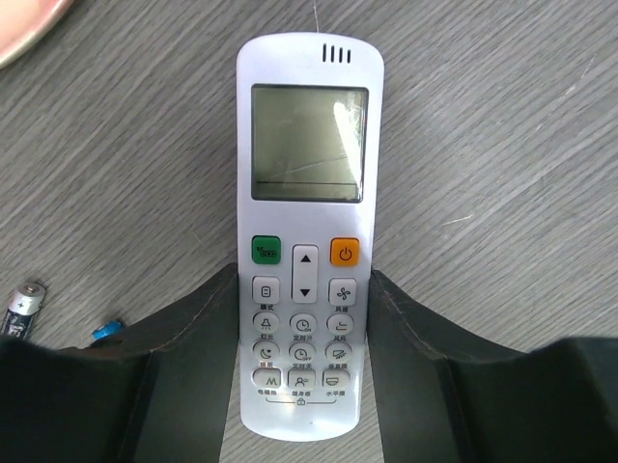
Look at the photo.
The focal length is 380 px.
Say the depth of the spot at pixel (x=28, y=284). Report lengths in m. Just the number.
0.149

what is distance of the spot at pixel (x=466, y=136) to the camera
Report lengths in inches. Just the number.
5.4

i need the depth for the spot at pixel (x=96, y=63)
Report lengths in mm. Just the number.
133

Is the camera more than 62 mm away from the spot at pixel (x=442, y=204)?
Yes.

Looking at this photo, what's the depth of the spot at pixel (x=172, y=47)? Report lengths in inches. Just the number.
5.2

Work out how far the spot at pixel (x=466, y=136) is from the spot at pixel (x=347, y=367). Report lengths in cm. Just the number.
9.5

